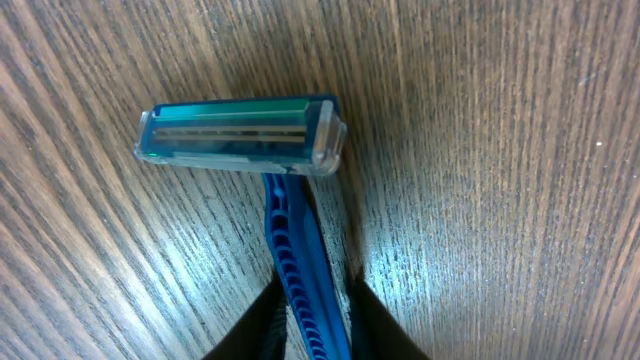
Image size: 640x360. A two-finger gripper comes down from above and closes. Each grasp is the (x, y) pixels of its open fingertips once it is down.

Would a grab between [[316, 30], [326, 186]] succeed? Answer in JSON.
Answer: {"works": true}

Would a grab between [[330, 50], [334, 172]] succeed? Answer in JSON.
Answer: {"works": true}

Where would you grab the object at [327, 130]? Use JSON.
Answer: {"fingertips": [[224, 35], [239, 195]]}

